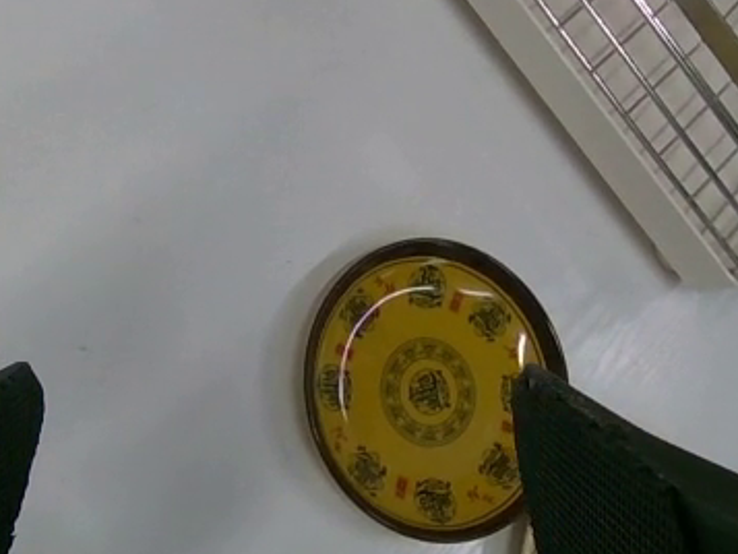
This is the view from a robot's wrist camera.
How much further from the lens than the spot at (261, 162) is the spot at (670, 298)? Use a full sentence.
Depth-wise, the spot at (670, 298) exceeds the spot at (261, 162) by 0.099 meters.
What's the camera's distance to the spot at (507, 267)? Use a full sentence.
From the lens, the spot at (507, 267) is about 0.442 meters away.
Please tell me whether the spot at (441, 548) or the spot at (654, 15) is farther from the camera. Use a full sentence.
Comparing the spot at (441, 548) with the spot at (654, 15), the object at greater depth is the spot at (654, 15).
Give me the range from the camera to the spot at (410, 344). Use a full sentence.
The range from the camera to the spot at (410, 344) is 0.418 meters.
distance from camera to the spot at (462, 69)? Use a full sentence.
The distance from the camera to the spot at (462, 69) is 0.477 meters.
